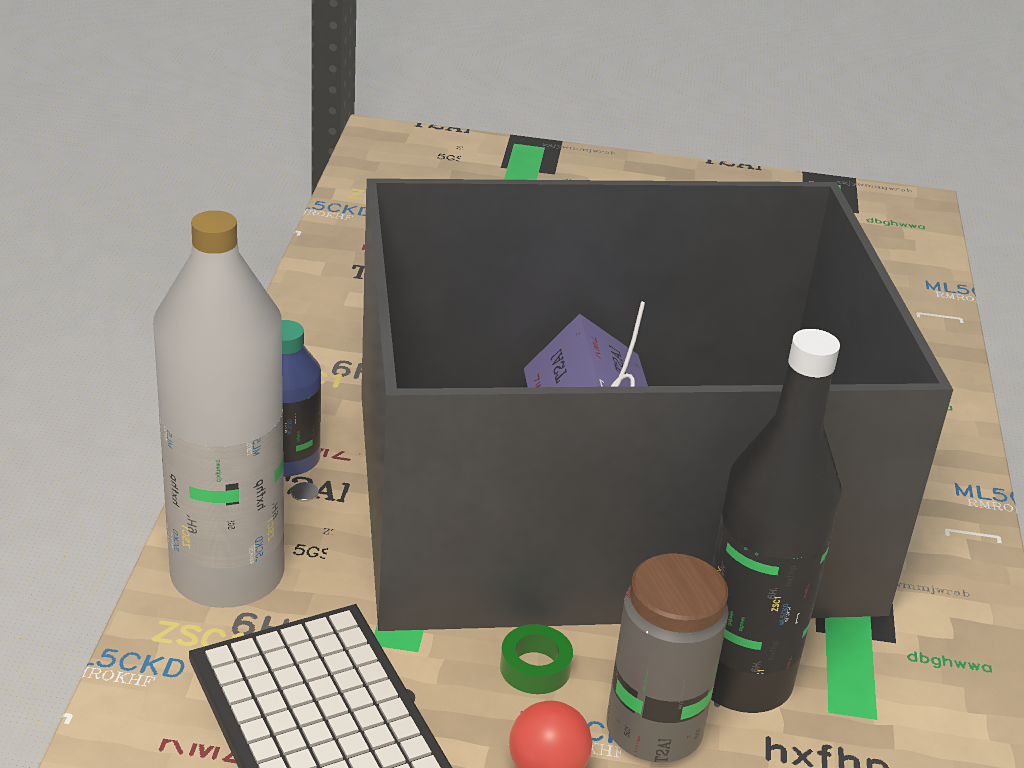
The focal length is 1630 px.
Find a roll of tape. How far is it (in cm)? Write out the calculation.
Position in the image: (531, 673)
Edges: (501, 656), (571, 662)
Span in the image = √((571 - 501)² + (662 - 656)²) = 70 px
True span ≈ 5.1 cm
Depth = focal length · true span / span in the image = 1630 · 5.1 / 70 = 118.8 cm
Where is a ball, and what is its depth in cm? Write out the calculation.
Position in the image: (550, 737)
Edges: (510, 734), (590, 734)
Span in the image = 590 - 510 = 80 px
True span ≈ 5.4 cm
Depth = focal length · true span / span in the image = 1630 · 5.4 / 80 = 110.0 cm
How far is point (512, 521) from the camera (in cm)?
117.7
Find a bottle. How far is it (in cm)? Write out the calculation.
Position in the image: (777, 535)
Edges: (723, 509), (831, 531)
Span in the image = √((831 - 723)² + (531 - 509)²) = 110 px
True span ≈ 7.3 cm
Depth = focal length · true span / span in the image = 1630 · 7.3 / 110 = 108.2 cm
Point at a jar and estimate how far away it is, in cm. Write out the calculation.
Position in the image: (667, 657)
Edges: (617, 647), (717, 667)
Span in the image = √((717 - 617)² + (667 - 647)²) = 102 px
True span ≈ 6.8 cm
Depth = focal length · true span / span in the image = 1630 · 6.8 / 102 = 108.7 cm
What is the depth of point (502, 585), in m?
1.213
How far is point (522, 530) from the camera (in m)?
1.184
